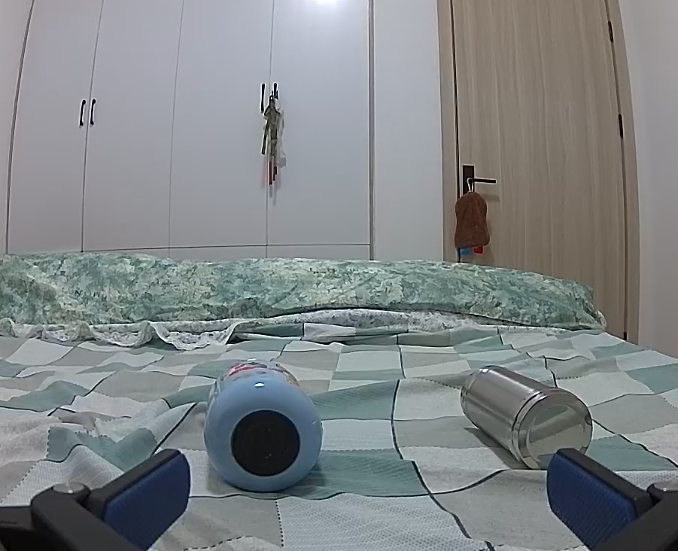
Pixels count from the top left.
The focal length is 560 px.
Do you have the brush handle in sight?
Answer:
nope
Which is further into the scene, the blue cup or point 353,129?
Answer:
point 353,129
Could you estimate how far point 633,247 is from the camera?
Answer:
233 cm
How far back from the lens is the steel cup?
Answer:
38 cm
